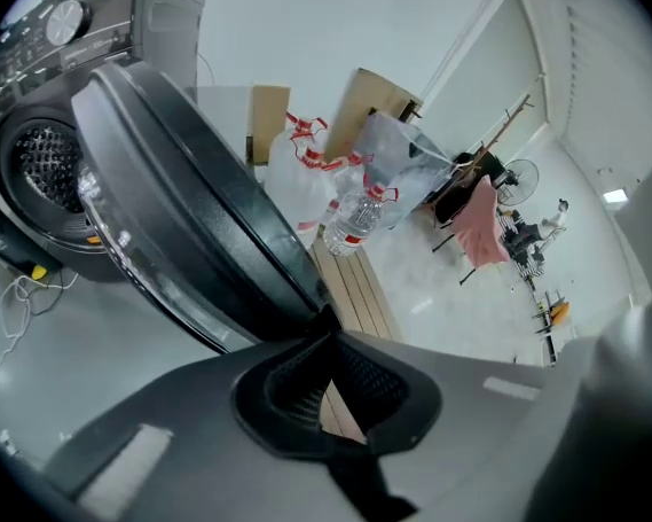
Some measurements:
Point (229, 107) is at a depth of 21.7 inches.
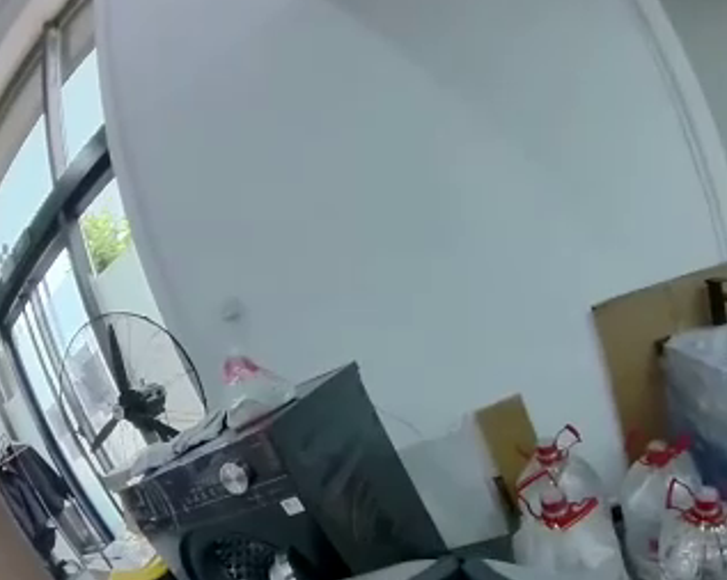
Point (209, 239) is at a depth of 59.5 inches.
